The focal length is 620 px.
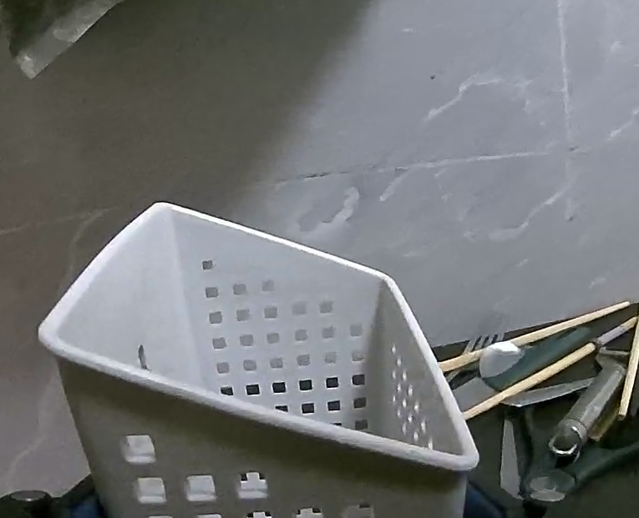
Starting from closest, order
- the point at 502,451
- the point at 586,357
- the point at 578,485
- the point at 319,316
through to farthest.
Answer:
the point at 319,316
the point at 578,485
the point at 502,451
the point at 586,357

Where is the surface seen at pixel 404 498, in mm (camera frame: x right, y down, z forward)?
(15, 42, 103)

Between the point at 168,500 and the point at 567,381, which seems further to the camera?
the point at 567,381

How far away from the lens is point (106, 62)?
1.161 ft

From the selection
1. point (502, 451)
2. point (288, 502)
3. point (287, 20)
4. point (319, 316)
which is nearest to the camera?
point (288, 502)

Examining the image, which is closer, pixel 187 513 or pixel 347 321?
pixel 187 513

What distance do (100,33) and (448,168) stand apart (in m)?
0.25

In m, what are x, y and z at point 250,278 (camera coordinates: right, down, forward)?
(-0.022, 0.006, 0.193)

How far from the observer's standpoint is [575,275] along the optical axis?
1.583 ft

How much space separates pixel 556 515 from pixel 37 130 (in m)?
0.36

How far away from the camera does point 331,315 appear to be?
19.5 cm

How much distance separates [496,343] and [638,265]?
0.19 metres

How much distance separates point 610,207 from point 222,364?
39.6cm

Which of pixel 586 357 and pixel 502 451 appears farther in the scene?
pixel 586 357

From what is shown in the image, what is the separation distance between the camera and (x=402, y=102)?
408 millimetres

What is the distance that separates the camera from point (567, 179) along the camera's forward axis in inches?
17.99

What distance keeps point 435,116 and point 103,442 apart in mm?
362

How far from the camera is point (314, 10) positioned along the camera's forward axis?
0.38 meters

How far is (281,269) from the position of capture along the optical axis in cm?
19.3

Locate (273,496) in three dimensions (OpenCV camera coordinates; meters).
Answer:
(-0.008, 0.042, 0.104)

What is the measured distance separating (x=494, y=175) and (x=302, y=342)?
292 millimetres

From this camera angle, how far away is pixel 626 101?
0.45 m

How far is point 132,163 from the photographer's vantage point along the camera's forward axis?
0.38 m
